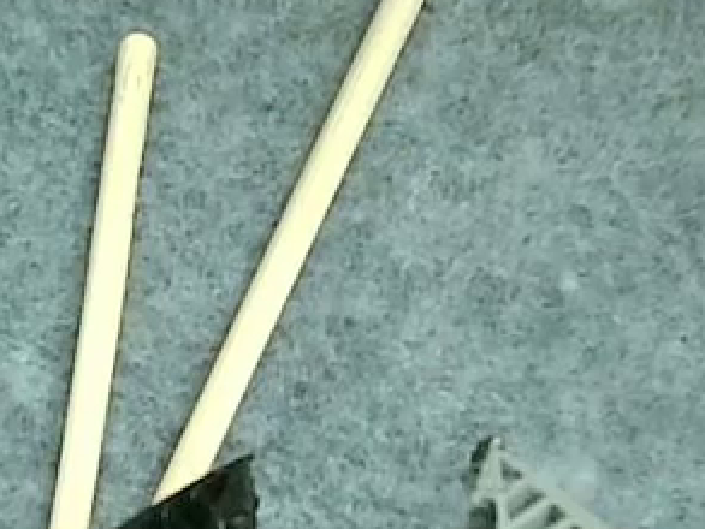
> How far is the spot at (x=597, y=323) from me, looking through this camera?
Approx. 16.0 centimetres
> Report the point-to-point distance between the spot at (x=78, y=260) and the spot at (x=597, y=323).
Approx. 7.5 centimetres
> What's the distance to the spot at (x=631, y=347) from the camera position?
Approx. 16.1 centimetres
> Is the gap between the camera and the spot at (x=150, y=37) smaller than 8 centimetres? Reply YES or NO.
NO
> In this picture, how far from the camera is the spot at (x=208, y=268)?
Approx. 15.5 centimetres
